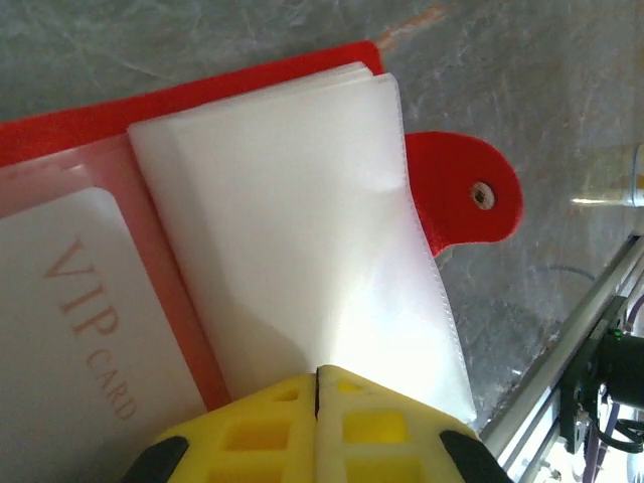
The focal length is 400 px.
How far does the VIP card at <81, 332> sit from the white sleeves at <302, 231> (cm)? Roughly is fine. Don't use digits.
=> four centimetres
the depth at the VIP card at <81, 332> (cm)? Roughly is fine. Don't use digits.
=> six centimetres
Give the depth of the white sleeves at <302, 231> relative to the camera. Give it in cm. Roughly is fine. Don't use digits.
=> nine centimetres
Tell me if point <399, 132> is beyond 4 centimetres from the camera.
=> yep
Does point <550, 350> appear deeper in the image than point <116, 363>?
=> yep
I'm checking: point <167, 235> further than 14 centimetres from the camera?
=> nope
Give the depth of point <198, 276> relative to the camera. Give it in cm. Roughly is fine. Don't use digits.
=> seven centimetres
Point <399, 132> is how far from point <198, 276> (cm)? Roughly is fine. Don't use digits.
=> seven centimetres
